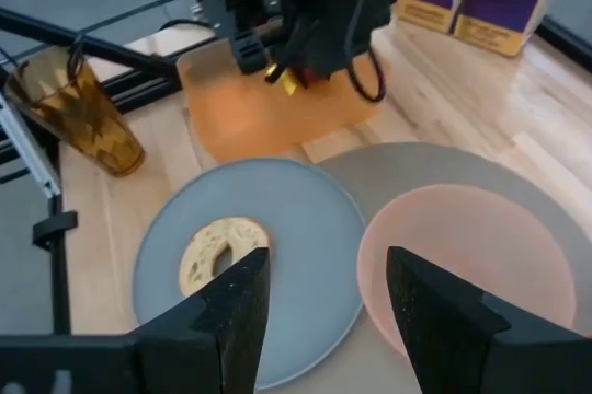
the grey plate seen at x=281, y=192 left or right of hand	left
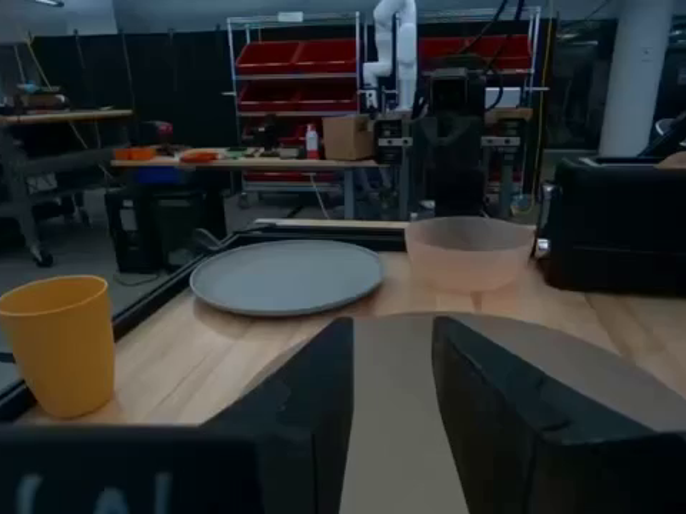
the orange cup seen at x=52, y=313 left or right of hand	left
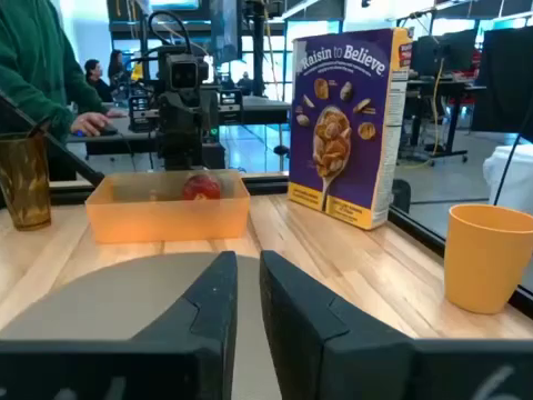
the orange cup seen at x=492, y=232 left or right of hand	right
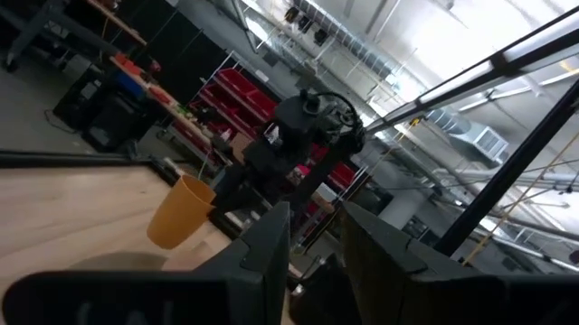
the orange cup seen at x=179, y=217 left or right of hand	left
